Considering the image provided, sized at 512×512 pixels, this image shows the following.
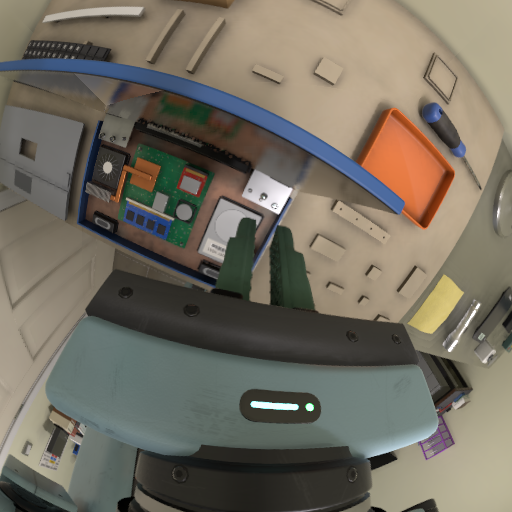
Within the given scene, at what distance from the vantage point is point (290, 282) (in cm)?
9.9

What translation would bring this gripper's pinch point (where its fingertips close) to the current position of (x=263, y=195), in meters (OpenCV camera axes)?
(0.003, -0.052, 0.088)

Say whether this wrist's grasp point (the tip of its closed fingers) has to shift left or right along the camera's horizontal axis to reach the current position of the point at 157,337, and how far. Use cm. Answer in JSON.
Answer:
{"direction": "left", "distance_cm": 3.0}

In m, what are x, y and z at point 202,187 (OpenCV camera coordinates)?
(-0.062, -0.079, 0.243)

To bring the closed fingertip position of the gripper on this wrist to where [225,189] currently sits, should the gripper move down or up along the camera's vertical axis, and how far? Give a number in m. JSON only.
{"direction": "up", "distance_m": 0.064}

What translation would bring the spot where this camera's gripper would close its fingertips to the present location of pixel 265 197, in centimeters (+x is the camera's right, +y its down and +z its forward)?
(0.5, -4.9, 8.6)

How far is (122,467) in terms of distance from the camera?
0.539ft

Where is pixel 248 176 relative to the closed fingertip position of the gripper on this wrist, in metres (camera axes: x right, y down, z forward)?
(-0.014, -0.077, 0.095)

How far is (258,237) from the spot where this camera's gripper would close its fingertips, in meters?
0.129

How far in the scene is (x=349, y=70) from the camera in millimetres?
191

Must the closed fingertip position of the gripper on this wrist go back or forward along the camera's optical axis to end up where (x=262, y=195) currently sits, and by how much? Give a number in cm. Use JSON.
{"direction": "forward", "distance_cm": 8.5}

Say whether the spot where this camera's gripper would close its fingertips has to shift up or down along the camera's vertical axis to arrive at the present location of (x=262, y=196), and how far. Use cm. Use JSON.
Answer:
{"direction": "up", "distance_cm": 5.0}

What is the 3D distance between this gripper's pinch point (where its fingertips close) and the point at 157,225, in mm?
172

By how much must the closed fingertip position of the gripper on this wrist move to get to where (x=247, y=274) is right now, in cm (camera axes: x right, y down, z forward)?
(-0.9, 2.3, -5.4)

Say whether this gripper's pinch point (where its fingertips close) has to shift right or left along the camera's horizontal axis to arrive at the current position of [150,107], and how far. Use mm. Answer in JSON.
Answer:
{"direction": "left", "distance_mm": 61}

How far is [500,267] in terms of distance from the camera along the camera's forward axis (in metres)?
0.349

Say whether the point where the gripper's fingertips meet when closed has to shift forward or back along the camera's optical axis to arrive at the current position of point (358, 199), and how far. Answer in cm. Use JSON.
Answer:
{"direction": "back", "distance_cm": 5.6}
